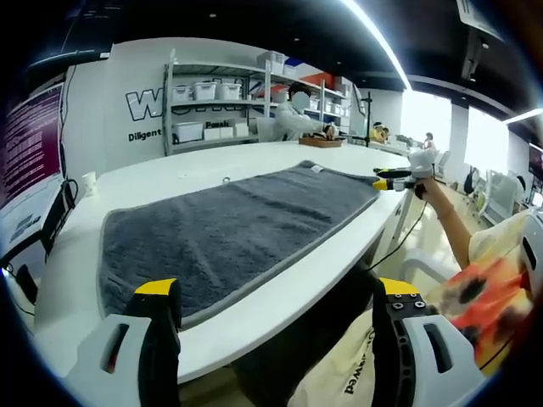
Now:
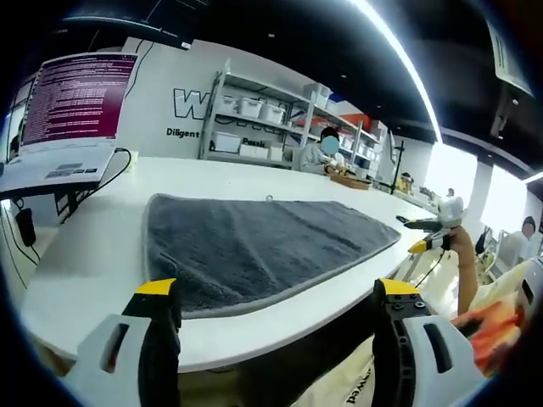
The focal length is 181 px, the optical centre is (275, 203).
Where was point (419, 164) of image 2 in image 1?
[391, 112]
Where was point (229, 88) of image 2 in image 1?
[180, 77]
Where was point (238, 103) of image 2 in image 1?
[193, 90]
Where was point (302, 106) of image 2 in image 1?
[259, 77]
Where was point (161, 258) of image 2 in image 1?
[108, 282]
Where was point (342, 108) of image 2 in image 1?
[301, 70]
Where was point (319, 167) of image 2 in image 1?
[287, 133]
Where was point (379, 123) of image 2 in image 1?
[343, 79]
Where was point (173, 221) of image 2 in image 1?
[123, 237]
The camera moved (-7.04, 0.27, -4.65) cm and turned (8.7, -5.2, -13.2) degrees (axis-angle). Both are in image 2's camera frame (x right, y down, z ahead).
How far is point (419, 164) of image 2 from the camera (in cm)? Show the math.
Match in image 1: (391, 112)
Lens distortion: too large to triangulate
Depth by eye: about 415.3 cm
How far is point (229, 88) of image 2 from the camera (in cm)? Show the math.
Match in image 1: (180, 77)
Lens distortion: too large to triangulate
Depth by eye: about 231.8 cm
